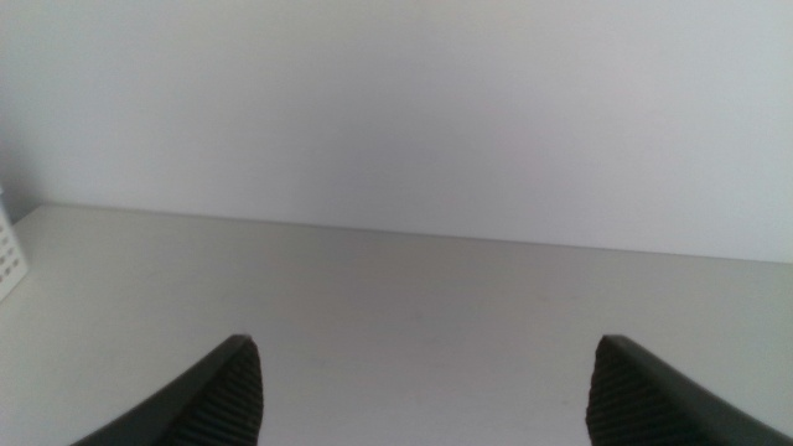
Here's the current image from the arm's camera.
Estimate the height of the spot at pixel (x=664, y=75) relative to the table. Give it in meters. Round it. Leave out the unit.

0.20

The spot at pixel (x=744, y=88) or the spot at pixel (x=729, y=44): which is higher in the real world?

spot at pixel (x=729, y=44)

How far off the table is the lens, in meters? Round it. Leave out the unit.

0.39

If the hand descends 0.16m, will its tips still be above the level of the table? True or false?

true

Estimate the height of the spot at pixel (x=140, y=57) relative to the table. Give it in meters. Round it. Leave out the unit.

0.24

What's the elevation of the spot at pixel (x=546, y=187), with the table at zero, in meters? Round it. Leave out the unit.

0.08

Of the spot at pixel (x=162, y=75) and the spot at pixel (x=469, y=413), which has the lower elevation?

spot at pixel (x=469, y=413)

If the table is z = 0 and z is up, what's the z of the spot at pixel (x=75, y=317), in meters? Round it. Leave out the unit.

0.03

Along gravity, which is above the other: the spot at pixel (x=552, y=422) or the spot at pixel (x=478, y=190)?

spot at pixel (x=478, y=190)

